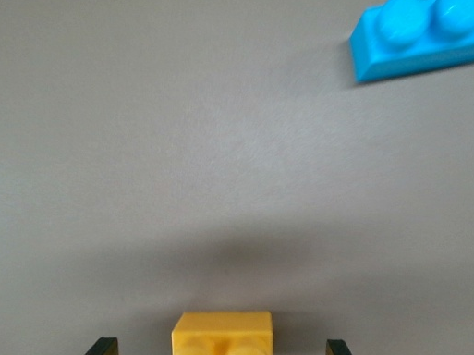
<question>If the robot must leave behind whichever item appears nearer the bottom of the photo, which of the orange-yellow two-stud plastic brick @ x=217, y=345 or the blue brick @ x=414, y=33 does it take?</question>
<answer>the blue brick</answer>
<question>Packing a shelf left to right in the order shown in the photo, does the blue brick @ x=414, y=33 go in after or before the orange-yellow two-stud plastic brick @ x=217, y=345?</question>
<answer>after</answer>
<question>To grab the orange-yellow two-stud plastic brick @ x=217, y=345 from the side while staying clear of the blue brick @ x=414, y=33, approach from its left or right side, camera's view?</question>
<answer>left</answer>
